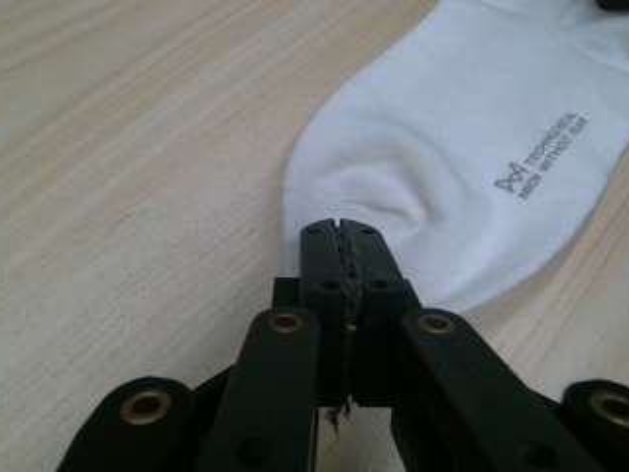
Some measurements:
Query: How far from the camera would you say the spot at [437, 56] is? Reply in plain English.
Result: It's 147 mm away.
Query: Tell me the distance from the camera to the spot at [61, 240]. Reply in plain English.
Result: Depth: 114 mm.
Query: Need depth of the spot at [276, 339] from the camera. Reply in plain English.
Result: It's roughly 65 mm from the lens.
